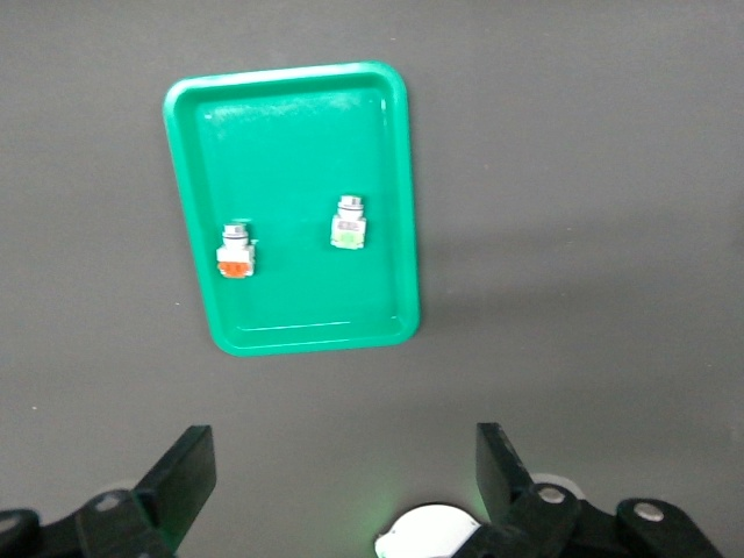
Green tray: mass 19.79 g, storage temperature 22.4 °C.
Q1. How far must the end effector travel sideways and vertically to aim directly at the green tray at column 292, row 152 (m)?
A1. Left: 0.088 m; up: 0.184 m

Q2. Is the point at column 236, row 254 to your left, gripper-wise? (yes/no)
A2. Yes

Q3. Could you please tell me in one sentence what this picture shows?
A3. The picture shows a green tray holding two small white and silvery parts on a grey surface, with black gripper fingers at the bottom edge.

Q4. Would a 0.63 m advance of the TCP along its approach vector fall short of the green tray at column 292, row 152? (yes/no)
A4. No

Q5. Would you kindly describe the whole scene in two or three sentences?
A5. A green tray with rounded corners sits on a plain grey surface, and two small white parts with silvery ends lie inside it, one with an orange section and one with a pale green section. Black gripper fingers reach in from the bottom left and bottom right. A bright white rounded object is partly visible at the bottom edge.

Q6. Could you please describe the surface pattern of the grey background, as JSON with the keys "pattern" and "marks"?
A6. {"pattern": "plain", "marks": "a few tiny pale specks"}

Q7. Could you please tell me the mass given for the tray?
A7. The tray's mass is given as 19.79 g.

